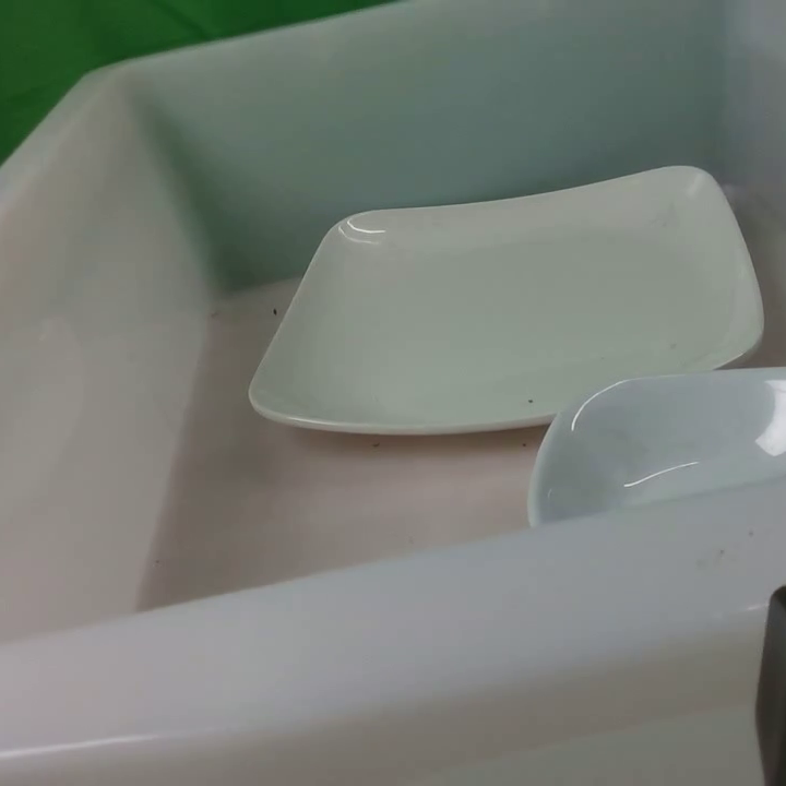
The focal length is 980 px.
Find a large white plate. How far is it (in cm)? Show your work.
Location: (484, 307)
Opposite edges: (270, 345), (753, 273)
Span in the image = √((753 - 270)² + (345 - 273)²) = 488 px
Real span ≈ 23.2 cm
Distance from the camera = focal length · real span / span in the image = 980 · 23.2 / 488 = 46.6 cm
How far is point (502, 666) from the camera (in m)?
0.14
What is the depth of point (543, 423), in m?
0.41
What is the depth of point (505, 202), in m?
0.59
